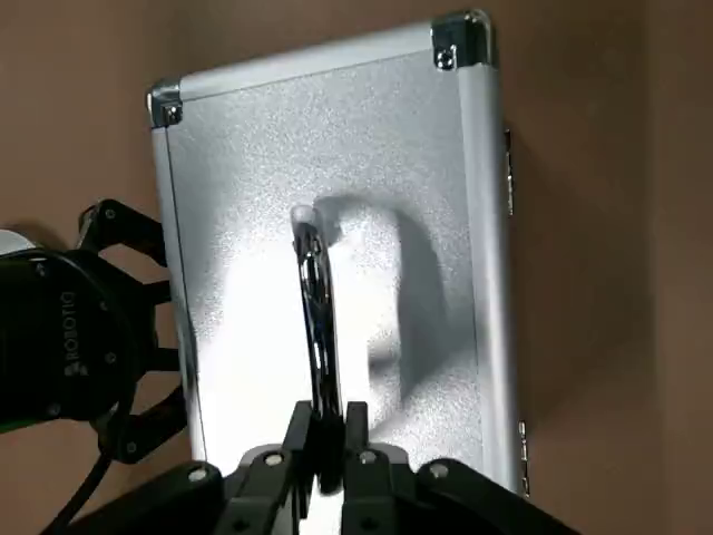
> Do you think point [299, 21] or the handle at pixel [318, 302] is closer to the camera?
handle at pixel [318, 302]
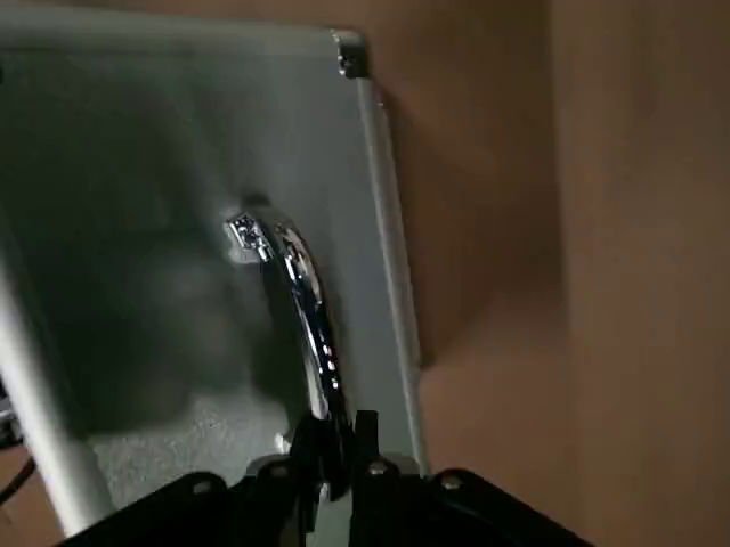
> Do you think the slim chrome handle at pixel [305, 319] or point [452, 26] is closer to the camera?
slim chrome handle at pixel [305, 319]
